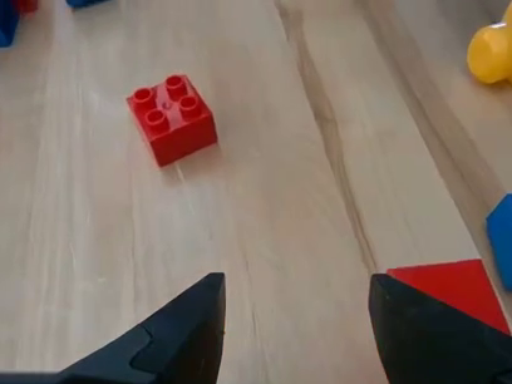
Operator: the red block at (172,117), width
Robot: 3.1 centimeters
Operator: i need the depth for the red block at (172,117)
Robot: 18.4 centimeters
